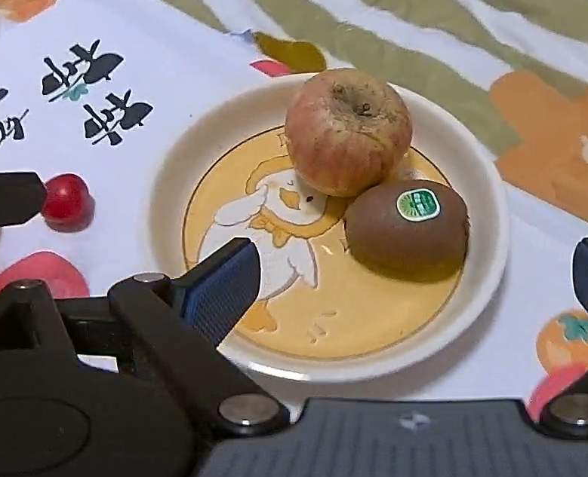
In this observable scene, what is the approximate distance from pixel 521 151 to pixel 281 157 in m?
0.336

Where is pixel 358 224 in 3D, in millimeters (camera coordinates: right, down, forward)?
(34, -7, 291)

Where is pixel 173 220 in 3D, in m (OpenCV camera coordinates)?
(-0.068, -0.008, 0.315)

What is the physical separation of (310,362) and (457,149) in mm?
155

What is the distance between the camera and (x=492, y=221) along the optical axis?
0.942 feet

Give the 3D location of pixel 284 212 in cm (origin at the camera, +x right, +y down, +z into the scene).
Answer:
(-0.6, -1.5, 32.8)

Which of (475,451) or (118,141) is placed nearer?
(475,451)

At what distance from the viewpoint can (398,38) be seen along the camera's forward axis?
0.688 m

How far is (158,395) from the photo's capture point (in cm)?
6.6

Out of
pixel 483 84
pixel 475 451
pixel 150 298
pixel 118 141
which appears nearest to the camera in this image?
pixel 475 451

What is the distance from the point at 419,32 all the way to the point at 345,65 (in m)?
0.114

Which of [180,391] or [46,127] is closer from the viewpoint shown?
[180,391]

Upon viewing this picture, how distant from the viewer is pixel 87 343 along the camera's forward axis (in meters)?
0.093

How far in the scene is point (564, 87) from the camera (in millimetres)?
616

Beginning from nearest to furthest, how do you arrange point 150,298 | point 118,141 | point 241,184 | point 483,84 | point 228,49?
point 150,298
point 241,184
point 118,141
point 228,49
point 483,84

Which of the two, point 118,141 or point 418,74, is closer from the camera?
point 118,141

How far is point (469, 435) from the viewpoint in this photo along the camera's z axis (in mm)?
57

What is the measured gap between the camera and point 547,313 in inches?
11.37

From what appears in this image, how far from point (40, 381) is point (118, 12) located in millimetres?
459

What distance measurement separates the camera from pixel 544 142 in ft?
1.868

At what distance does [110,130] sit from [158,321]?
1.054 ft

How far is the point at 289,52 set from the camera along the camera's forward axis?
702 millimetres

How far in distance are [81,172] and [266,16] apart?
18.94 inches
